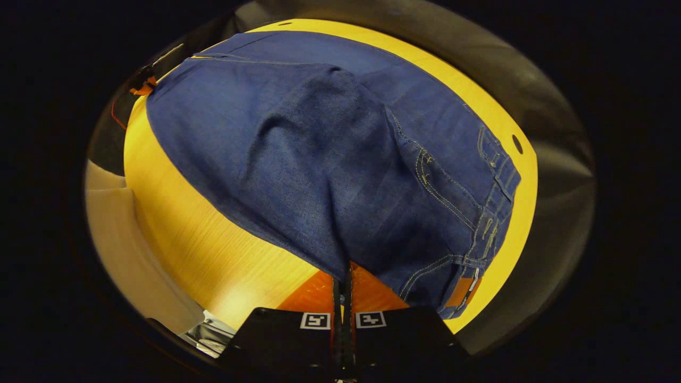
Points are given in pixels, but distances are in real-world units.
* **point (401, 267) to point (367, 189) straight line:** 8.5 centimetres.
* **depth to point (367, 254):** 13.2 centimetres.
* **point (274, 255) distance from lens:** 13.9 centimetres.
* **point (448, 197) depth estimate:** 15.0 centimetres.
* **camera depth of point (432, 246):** 13.7 centimetres.
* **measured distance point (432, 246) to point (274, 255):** 14.7 centimetres.
